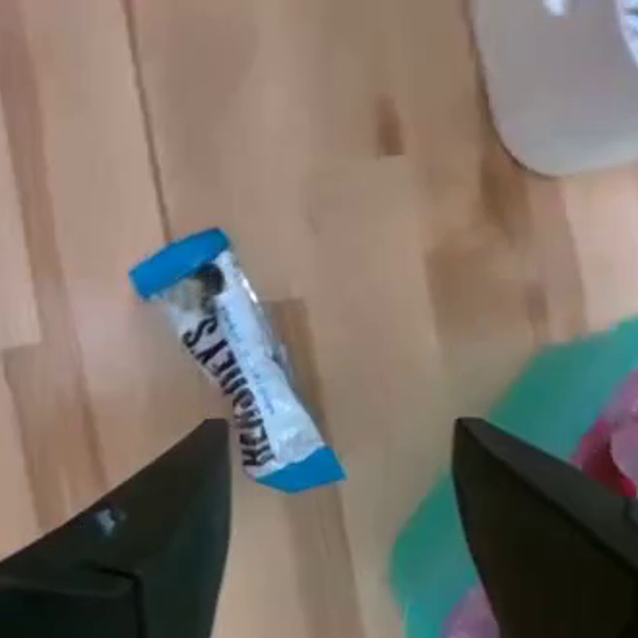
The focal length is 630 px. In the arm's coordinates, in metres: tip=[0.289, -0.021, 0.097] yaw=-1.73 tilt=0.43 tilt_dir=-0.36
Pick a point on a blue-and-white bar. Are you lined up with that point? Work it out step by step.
Blue-and-white bar: pixel (241, 390)
Going straight down, the gripper lands at: (309, 423)
Error right in the picture ≈ -0.021 m
Error up in the picture ≈ 0.010 m
Picture right, in the arm's axes = (cos(yaw), sin(yaw)) = (cos(-1.73), sin(-1.73)) = (-0.159, -0.987)
Picture up, in the arm's axes = (-sin(yaw), cos(yaw)) = (0.987, -0.159)
Move = error right × picture right + error up × picture up = -0.021 × (-0.159, -0.987) + 0.010 × (0.987, -0.159) = (0.013, 0.019) m
Goal = tip + move = (0.289, -0.021) + (0.013, 0.019) = (0.302, -0.002) m
Length of the move = √(0.013² + 0.019²) = 0.023 m
Lined up (within 0.02 m)? 0.023 ≥ 0.02, so no
